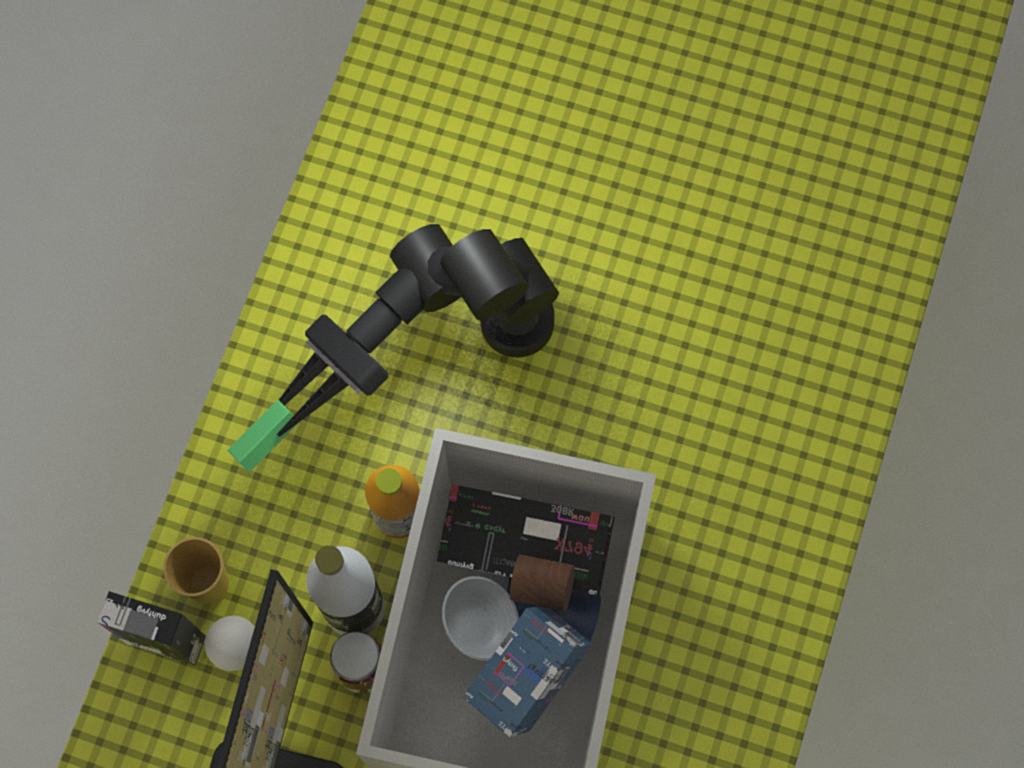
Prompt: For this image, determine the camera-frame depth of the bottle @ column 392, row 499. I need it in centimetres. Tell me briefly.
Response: It's roughly 211cm from the lens.

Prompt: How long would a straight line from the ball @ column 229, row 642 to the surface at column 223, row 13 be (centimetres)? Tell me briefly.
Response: About 155cm.

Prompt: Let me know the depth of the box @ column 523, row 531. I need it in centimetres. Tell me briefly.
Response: Close to 210cm.

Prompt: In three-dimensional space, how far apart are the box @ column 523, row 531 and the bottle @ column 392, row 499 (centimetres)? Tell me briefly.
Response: Somewhere around 16cm.

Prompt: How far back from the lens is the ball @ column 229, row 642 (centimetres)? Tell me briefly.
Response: Around 214cm.

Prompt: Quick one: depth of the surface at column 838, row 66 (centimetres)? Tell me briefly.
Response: 244cm, roughly.

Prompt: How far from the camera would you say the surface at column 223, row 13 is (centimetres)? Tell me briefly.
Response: Around 331cm.

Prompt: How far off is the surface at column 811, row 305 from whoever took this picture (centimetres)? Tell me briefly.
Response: Roughly 234cm.

